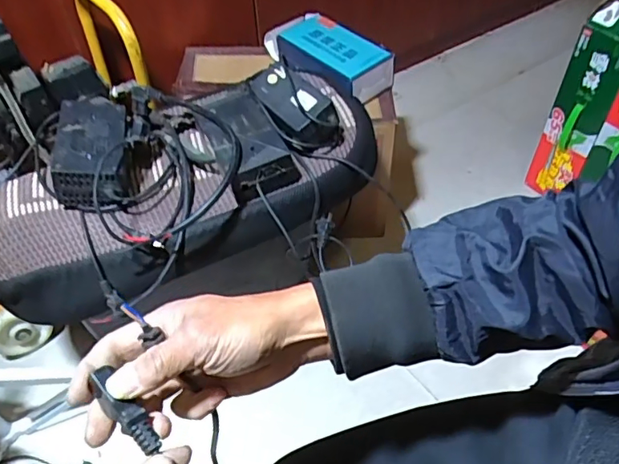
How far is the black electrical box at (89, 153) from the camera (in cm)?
73.3
